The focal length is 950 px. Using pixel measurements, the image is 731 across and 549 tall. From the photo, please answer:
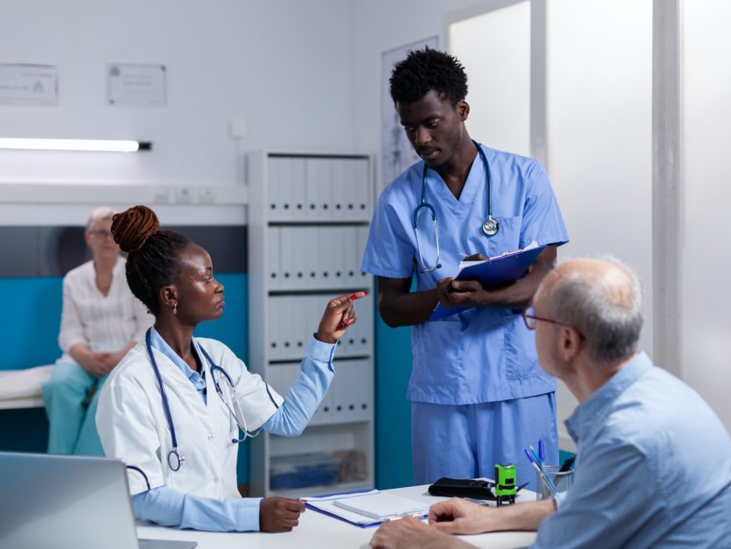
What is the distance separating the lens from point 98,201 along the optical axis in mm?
4306

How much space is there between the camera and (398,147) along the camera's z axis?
425cm

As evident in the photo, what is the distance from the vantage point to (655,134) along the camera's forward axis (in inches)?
109

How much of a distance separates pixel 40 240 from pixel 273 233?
3.39ft

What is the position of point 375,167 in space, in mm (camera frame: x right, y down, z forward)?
(46, -511, 4504)

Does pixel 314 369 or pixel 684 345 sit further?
pixel 684 345

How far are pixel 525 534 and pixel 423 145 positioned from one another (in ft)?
3.41

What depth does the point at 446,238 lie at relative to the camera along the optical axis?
2394 millimetres

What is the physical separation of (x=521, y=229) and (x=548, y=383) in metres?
0.39

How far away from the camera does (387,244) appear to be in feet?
8.07

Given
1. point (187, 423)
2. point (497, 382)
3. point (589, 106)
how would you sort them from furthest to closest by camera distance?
point (589, 106) → point (497, 382) → point (187, 423)

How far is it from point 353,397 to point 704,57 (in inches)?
95.5

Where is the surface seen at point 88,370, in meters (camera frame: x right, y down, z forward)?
(-1.16, 0.40, 3.98)

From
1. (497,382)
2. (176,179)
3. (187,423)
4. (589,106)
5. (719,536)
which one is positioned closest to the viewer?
(719,536)

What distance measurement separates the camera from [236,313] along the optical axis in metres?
4.59

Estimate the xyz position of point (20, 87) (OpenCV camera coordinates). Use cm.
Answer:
(-153, -83, 422)

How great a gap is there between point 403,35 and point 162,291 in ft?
8.27

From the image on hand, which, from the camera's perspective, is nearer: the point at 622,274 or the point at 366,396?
the point at 622,274

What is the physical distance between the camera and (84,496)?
1.25 meters

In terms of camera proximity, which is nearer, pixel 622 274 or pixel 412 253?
pixel 622 274

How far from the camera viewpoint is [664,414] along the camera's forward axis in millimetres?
1311

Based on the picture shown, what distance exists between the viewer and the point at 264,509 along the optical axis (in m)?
1.68

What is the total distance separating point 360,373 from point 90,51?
1935 mm
